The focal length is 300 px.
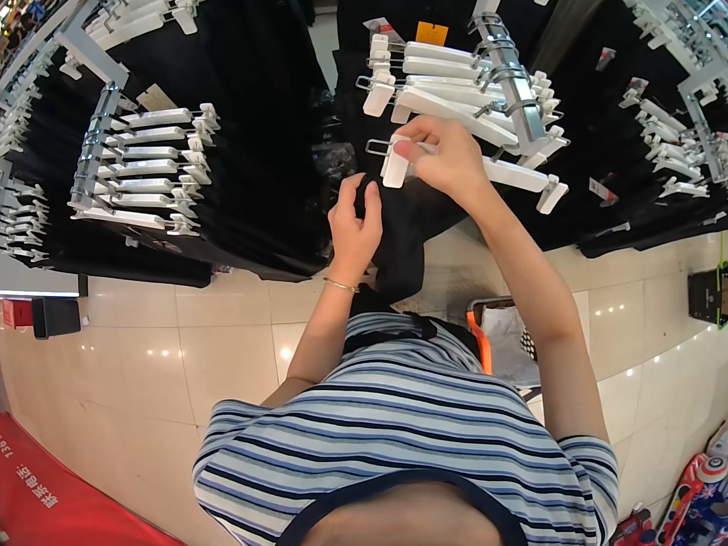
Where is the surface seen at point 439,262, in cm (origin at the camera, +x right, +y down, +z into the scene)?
(39.7, -5.6, 154.6)

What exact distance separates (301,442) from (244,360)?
4.859ft

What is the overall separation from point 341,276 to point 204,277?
1.34m

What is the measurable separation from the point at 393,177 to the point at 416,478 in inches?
11.68

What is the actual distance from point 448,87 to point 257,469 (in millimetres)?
460

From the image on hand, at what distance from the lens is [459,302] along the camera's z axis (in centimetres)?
150.2

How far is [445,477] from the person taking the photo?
17.1cm

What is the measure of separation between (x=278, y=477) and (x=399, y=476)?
87mm

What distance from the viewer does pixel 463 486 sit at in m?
0.16

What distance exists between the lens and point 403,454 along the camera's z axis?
0.638ft

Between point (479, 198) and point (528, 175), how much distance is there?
14.9 cm

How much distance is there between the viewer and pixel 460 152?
9.87 inches

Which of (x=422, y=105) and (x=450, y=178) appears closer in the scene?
(x=450, y=178)

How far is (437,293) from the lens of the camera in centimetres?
150.7

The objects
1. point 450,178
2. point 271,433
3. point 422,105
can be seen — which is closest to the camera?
point 271,433

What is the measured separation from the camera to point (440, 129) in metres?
0.26

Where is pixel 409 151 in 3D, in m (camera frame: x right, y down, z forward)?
(0.046, -0.124, 0.288)

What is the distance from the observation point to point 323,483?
0.548 feet

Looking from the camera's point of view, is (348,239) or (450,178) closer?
(450,178)

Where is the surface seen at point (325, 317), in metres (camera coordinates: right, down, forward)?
(-0.050, 0.058, 0.389)

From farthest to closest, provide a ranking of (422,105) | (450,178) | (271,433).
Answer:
(422,105)
(450,178)
(271,433)

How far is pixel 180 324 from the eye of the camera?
153.6cm
